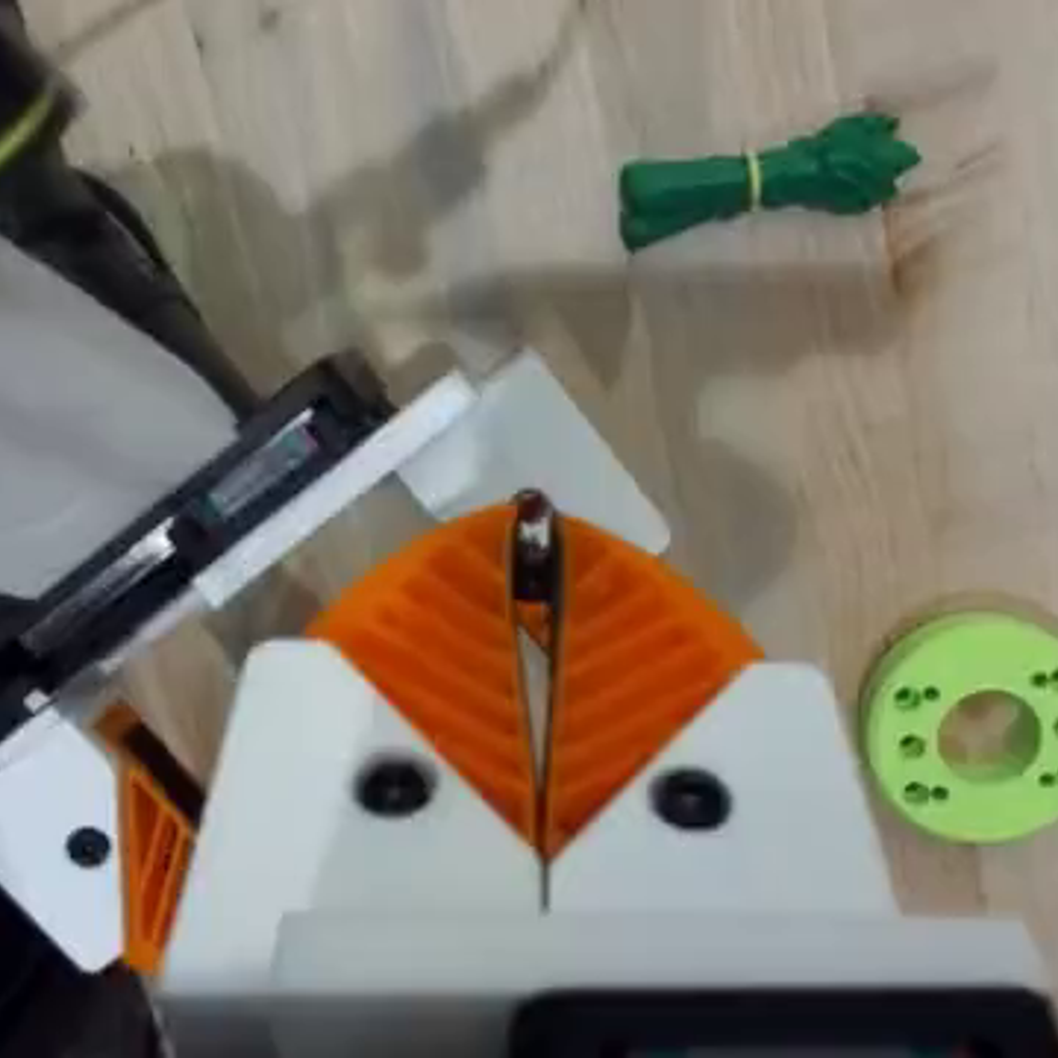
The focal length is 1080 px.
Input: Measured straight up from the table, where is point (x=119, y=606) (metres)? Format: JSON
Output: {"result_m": 0.19}
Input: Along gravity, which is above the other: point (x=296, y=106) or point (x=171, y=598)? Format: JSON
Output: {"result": "point (x=171, y=598)"}
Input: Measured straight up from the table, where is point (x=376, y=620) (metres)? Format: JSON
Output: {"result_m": 0.27}
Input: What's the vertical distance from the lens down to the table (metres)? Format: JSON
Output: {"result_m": 0.41}
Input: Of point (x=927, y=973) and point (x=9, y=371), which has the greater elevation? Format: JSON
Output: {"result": "point (x=927, y=973)"}
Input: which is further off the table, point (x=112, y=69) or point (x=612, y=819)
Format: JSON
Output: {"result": "point (x=612, y=819)"}
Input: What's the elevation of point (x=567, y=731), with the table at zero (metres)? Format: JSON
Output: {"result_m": 0.29}
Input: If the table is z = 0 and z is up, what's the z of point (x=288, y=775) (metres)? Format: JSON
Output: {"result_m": 0.30}
